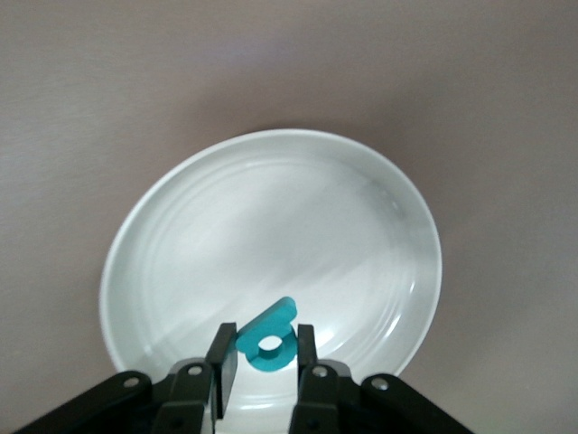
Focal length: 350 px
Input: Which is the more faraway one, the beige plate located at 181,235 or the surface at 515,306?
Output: The surface at 515,306
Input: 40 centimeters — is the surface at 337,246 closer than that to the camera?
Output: Yes
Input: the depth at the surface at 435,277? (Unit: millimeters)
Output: 219 millimeters
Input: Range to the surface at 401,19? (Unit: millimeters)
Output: 194 millimeters
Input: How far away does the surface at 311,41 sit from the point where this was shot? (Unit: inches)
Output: 7.4 inches
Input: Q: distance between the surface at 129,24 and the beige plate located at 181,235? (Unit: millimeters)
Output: 109 millimeters
